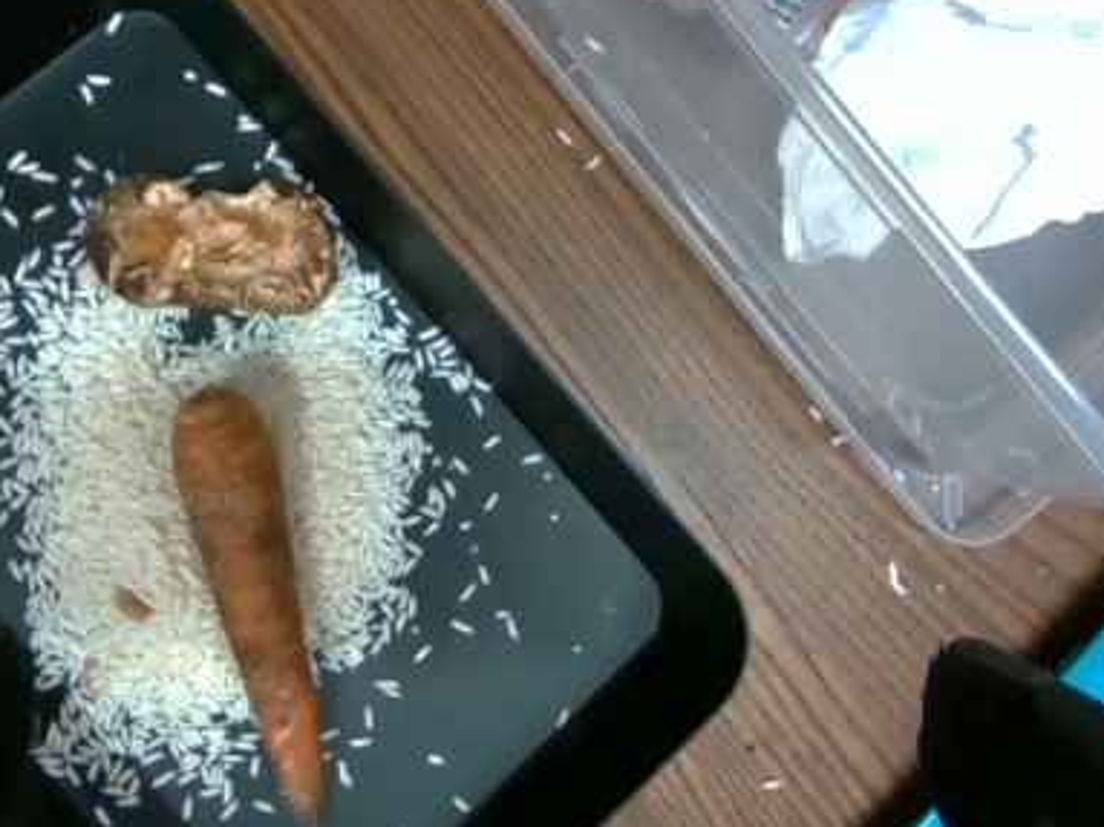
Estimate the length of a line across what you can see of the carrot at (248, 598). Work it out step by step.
Real size ≈ 11.1 cm
Edges: (213, 386), (280, 787)
Size in pixels = sqrt((280 - 213)^2 + (787 - 386)^2) = 407 px
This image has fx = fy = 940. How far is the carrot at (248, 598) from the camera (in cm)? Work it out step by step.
Distance from the camera = focal length * real size / size in pixels = 940 * 11.1 / 407 = 25.6 cm
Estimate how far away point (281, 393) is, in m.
0.27
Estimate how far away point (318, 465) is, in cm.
27.4
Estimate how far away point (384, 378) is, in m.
0.28
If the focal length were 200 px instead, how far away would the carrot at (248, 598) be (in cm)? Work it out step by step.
Distance from the camera = focal length * real size / size in pixels = 200 * 11.1 / 407 = 5.5 cm
